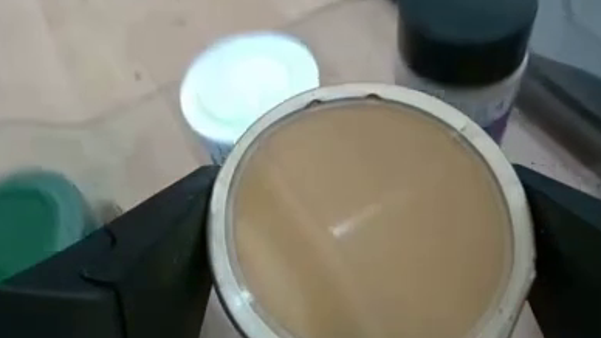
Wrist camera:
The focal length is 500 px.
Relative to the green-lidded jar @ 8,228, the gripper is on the right.
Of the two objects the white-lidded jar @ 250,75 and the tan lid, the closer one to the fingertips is the tan lid.
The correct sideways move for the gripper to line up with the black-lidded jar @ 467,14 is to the right.
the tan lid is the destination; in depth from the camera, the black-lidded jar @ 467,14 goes closer
